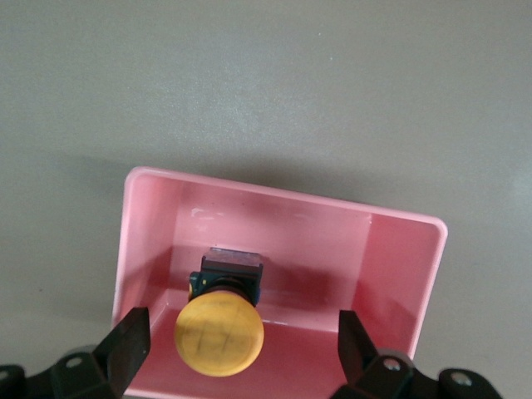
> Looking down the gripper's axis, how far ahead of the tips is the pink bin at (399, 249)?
~1.7 centimetres
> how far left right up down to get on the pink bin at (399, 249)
Right 8.4 centimetres, up 3.1 centimetres
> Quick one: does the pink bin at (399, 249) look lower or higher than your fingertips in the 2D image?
Higher
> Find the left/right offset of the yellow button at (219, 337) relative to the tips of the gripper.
Left 1.0 centimetres
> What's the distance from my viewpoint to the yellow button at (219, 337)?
~13.5 centimetres
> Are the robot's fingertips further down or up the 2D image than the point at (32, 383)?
Up
